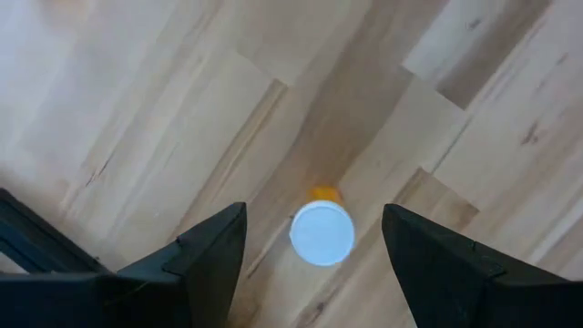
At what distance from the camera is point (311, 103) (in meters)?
0.174

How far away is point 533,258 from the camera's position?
0.559 ft

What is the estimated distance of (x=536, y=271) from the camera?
0.202 ft

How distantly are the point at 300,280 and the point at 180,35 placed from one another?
168 mm

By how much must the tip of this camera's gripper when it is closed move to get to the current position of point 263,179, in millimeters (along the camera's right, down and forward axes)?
(-29, -11, 73)

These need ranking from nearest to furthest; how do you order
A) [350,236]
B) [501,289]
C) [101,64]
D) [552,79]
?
[501,289]
[350,236]
[552,79]
[101,64]

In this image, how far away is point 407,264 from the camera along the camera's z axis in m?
0.088

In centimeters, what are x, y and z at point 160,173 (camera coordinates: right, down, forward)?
(-8.5, 0.5, 18.9)

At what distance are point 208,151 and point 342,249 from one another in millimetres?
106

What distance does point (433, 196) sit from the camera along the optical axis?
0.172 meters

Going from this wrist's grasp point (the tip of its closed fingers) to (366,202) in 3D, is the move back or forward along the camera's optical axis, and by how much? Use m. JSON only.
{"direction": "forward", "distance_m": 0.068}

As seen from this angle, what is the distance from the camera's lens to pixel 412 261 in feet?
0.281

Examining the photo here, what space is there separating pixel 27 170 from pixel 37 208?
0.086 feet

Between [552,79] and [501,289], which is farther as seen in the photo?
[552,79]

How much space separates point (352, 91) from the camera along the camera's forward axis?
171 millimetres

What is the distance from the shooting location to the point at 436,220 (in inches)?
6.84

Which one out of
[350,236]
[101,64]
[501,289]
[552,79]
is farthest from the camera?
[101,64]

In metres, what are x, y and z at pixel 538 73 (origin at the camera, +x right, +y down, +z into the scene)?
(0.134, -0.051, 0.159)

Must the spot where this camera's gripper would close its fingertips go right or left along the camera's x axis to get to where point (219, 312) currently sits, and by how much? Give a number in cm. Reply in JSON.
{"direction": "left", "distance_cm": 3.0}

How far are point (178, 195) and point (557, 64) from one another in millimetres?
230

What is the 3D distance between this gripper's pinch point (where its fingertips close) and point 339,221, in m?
0.013

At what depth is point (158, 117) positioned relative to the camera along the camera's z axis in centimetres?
18.5

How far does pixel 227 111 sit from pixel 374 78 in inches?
3.51

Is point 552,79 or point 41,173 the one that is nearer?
point 552,79

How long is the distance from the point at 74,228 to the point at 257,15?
18.5cm

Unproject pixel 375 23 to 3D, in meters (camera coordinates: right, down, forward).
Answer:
(0.046, -0.081, 0.165)

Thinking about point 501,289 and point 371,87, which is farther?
point 371,87
